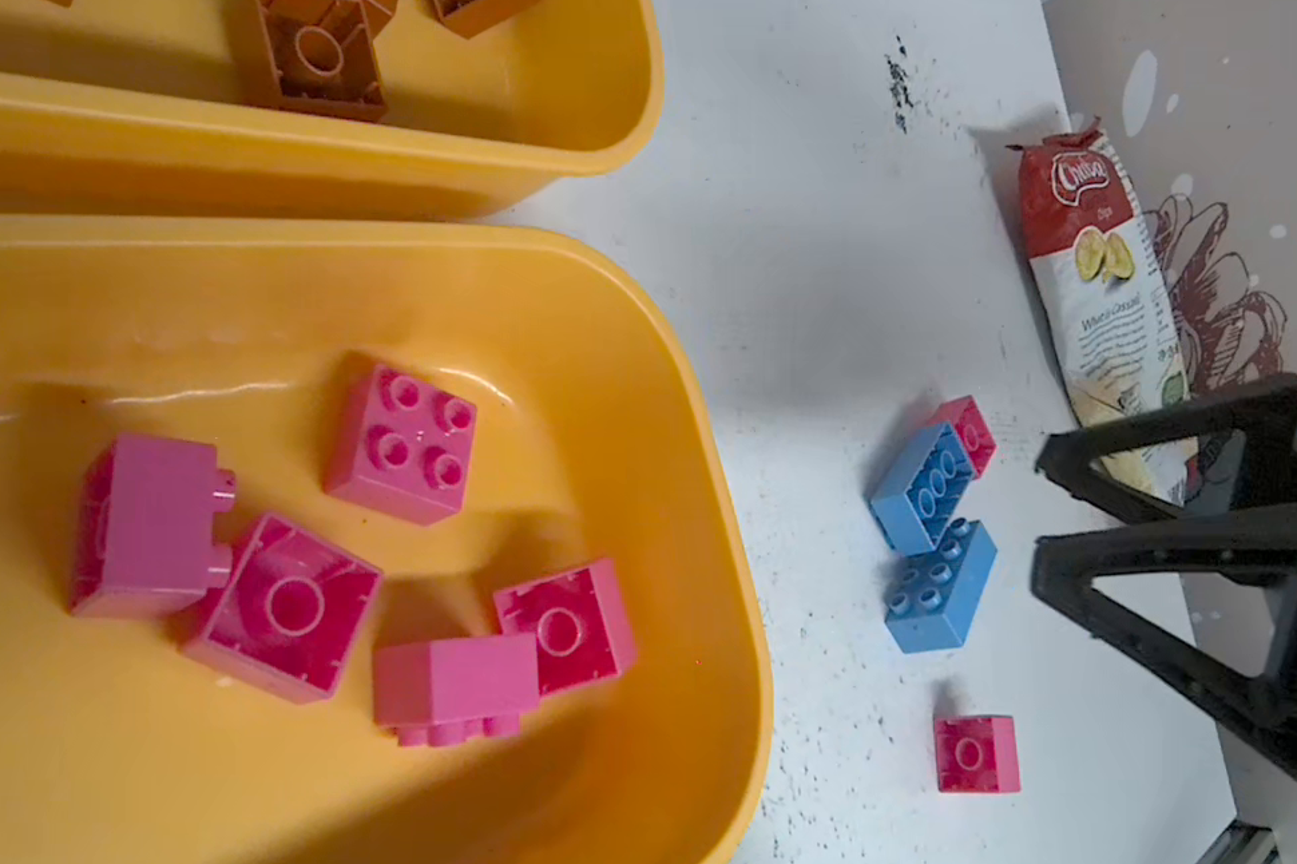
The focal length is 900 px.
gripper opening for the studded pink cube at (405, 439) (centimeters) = 3.4
